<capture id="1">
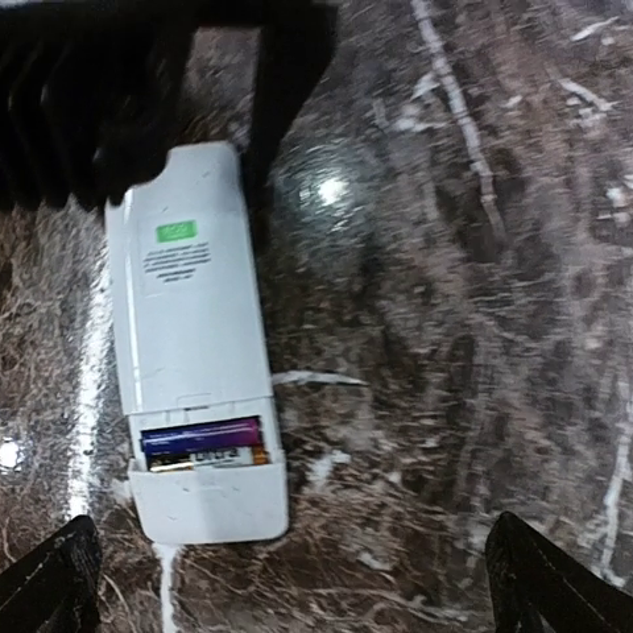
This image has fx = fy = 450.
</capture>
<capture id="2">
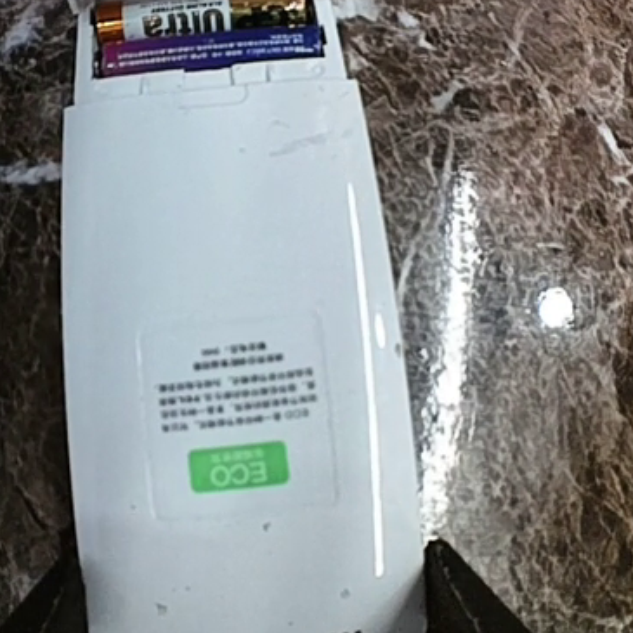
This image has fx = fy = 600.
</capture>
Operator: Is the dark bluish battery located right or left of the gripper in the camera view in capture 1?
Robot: Left.
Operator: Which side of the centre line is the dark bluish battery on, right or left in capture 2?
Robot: Left.
